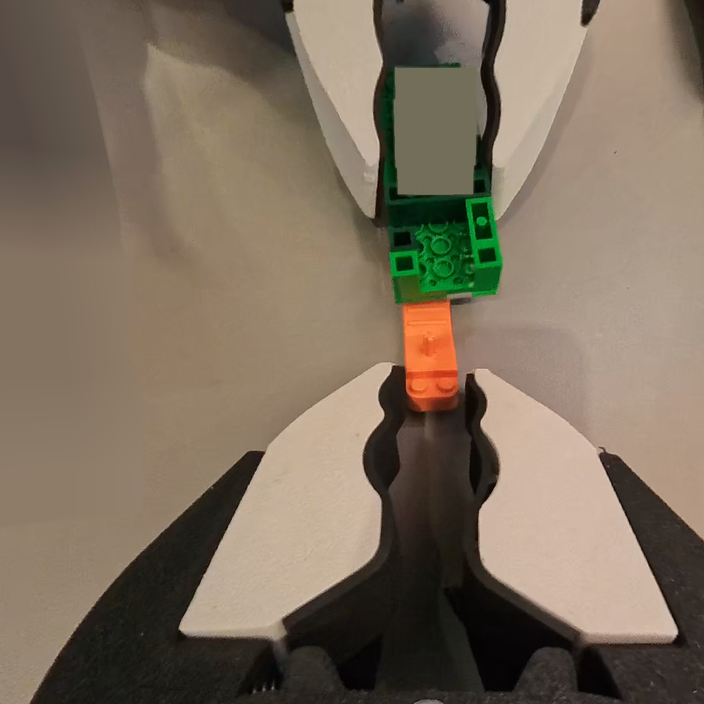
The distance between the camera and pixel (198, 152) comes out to 7.8 inches.
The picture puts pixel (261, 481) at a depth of 3.5 inches.
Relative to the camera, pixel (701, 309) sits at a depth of 5.7 inches.
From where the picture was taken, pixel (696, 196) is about 6.4 inches away.
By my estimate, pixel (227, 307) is 6.7 inches from the camera.
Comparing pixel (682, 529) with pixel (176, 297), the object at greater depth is pixel (176, 297).
